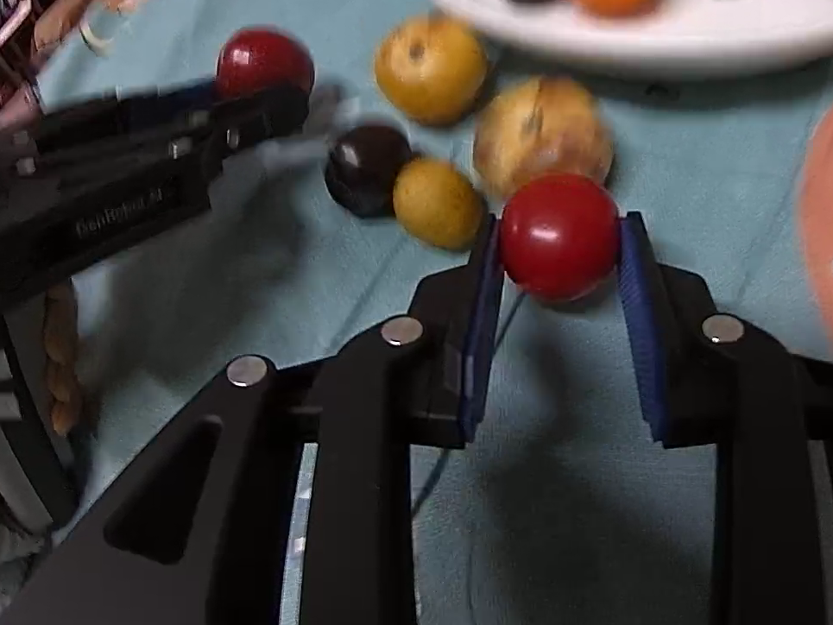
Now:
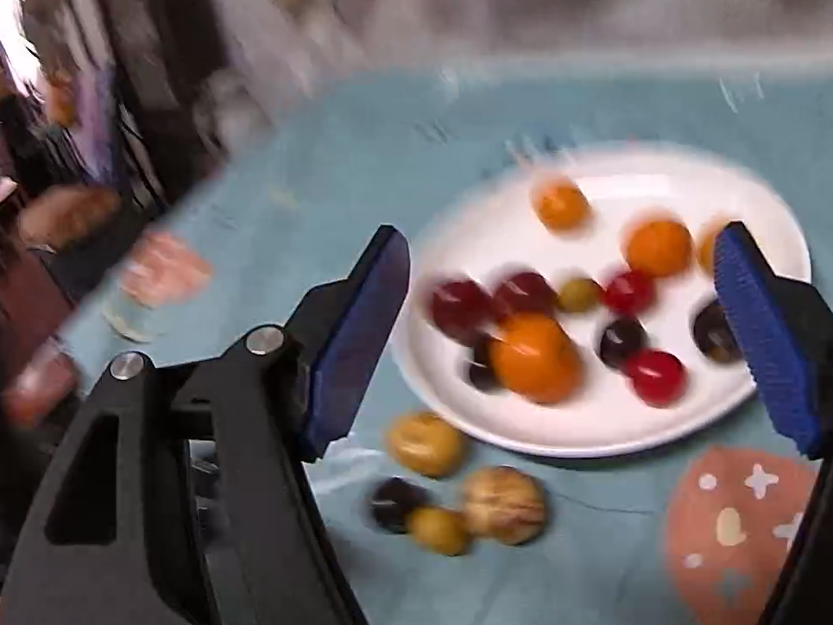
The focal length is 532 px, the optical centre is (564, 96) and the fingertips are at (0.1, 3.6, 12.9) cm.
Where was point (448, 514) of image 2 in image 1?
[455, 171]
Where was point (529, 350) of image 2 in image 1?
out of view
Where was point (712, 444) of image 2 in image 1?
out of view
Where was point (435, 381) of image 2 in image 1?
out of view
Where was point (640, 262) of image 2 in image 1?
out of view
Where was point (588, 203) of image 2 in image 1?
out of view
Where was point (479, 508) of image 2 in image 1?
[506, 139]
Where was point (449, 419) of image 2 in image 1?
[469, 14]
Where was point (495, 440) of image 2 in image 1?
[535, 51]
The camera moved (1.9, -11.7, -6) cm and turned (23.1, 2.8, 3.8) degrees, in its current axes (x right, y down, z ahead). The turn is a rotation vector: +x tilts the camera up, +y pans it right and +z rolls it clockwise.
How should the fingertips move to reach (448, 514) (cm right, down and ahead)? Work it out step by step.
In image 1: (455, 171)
Lens distortion: too large to triangulate
Depth ≈ 19.0 cm
Right of the camera ≈ -5.5 cm
Down from the camera ≈ 19.9 cm
Offset = (right, down, depth) - fingertips = (-5.5, 19.9, 19.0) - (0.1, 3.6, 12.9) = (-5.6, 16.3, 6.1) cm
Would the fingertips close on that exact spot? no
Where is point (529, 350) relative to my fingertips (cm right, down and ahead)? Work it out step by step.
In image 1: out of view, so can't triangulate
Depth ≈ 24.8 cm
Right of the camera ≈ -1.8 cm
Down from the camera ≈ 13.0 cm
Offset = (right, down, depth) - fingertips = (-1.8, 13.0, 24.8) - (0.1, 3.6, 12.9) = (-1.9, 9.4, 11.9) cm
Would the fingertips close on that exact spot? no
